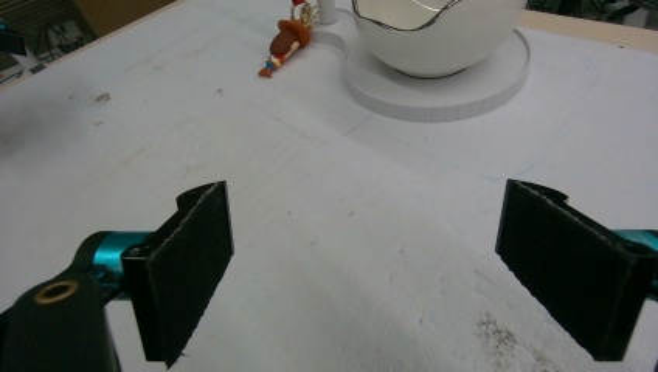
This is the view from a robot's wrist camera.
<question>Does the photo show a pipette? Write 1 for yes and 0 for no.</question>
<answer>0</answer>
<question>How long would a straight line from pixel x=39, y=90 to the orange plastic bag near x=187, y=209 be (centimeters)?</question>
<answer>orange plastic bag not visible</answer>
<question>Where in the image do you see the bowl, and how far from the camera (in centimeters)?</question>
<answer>x=433, y=36, 23.4 cm</answer>
